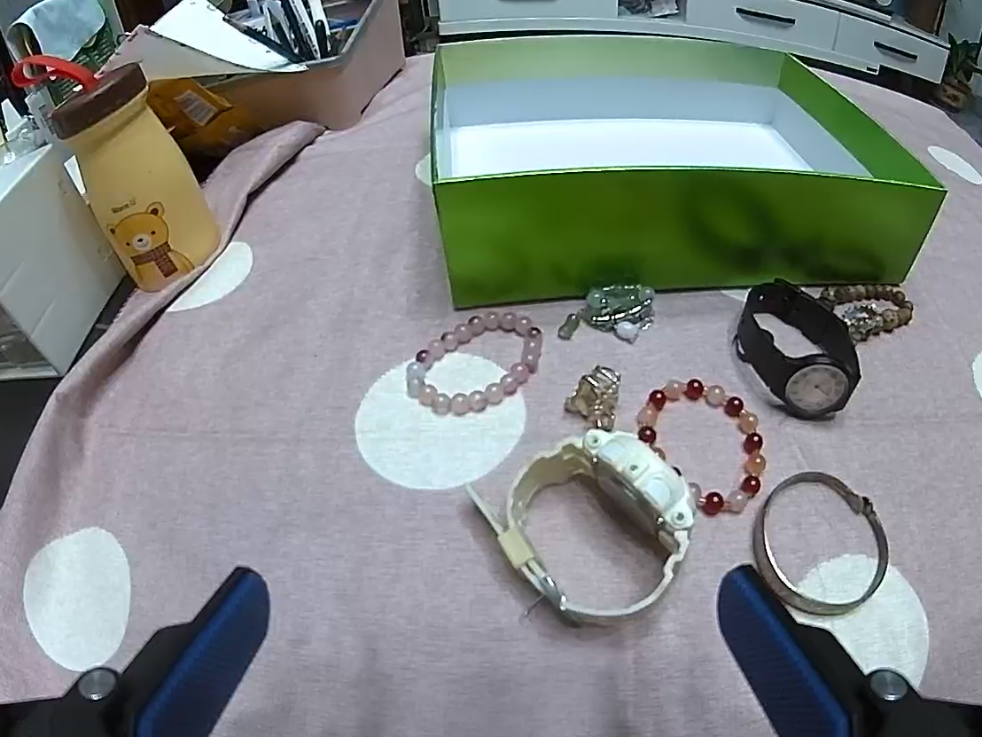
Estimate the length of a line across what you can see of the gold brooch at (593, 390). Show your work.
Physical size ≈ 2.4 cm
Edges: (588, 423), (597, 365)
Apparent size = sqrt((597 - 588)^2 + (423 - 365)^2) = 59 px
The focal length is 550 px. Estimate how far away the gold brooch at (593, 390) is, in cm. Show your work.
Depth = focal length * physical size / apparent size = 550 * 2.4 / 59 = 22.4 cm
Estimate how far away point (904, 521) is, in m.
0.180
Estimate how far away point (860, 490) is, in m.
0.192
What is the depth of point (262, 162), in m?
0.346
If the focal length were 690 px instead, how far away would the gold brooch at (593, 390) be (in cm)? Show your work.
Depth = focal length * physical size / apparent size = 690 * 2.4 / 59 = 28.1 cm
